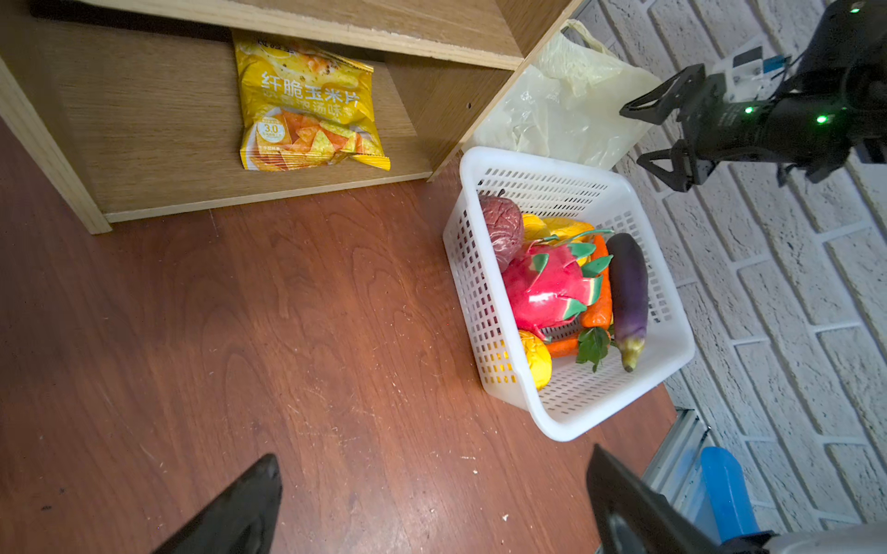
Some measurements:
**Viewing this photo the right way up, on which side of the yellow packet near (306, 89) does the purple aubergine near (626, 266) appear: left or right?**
right

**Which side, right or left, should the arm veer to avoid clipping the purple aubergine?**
left

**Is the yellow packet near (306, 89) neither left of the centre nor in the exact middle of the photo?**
no

